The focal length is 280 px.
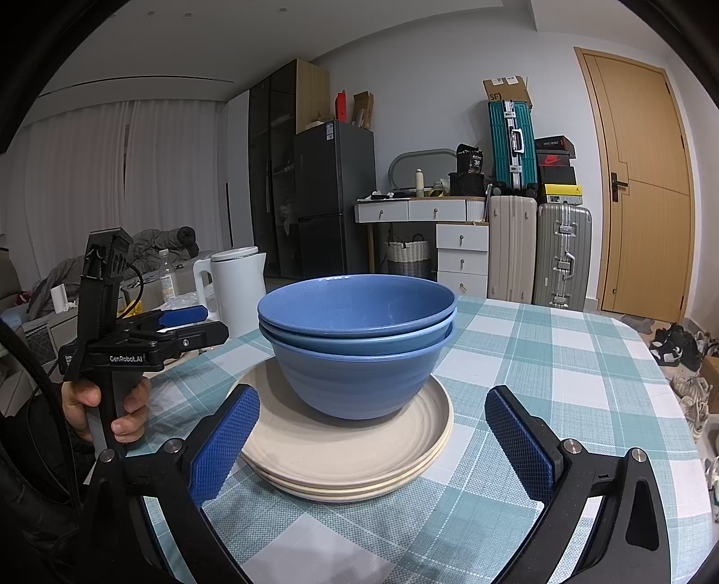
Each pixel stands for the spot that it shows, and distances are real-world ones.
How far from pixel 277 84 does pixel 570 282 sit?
3690mm

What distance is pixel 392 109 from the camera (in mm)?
2369

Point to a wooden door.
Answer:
(641, 189)

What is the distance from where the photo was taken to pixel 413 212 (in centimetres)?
208.1

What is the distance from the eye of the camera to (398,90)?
2.245m

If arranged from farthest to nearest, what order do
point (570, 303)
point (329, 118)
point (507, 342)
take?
1. point (329, 118)
2. point (570, 303)
3. point (507, 342)

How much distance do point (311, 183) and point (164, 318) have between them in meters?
2.603

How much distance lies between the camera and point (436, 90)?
2056 millimetres

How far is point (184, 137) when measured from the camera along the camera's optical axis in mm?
2649

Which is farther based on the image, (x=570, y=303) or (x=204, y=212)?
(x=204, y=212)

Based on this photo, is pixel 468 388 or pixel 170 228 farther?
pixel 170 228

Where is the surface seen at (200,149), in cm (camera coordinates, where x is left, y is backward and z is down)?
(253.8, -294.0, -234.1)

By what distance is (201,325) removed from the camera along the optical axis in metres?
0.180

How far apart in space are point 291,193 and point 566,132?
2.908 meters

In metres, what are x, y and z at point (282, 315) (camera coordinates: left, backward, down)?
(0.095, -0.277, 0.007)

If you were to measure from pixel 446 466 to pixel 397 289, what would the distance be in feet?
0.690

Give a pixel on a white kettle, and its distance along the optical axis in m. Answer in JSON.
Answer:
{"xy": [237, 287], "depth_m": 0.726}

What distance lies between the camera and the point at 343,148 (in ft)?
7.450

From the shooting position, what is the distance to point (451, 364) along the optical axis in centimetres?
40.3
